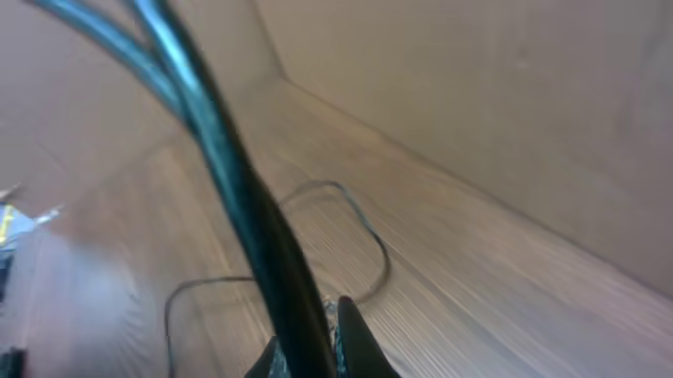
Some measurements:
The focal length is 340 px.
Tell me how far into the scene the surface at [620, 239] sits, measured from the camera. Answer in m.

0.37 m

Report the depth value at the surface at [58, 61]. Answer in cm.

75 cm

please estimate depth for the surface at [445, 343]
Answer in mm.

395 mm

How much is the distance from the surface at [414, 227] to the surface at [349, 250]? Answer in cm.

11 cm

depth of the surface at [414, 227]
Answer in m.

0.52 m

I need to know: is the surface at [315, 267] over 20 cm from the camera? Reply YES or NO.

YES

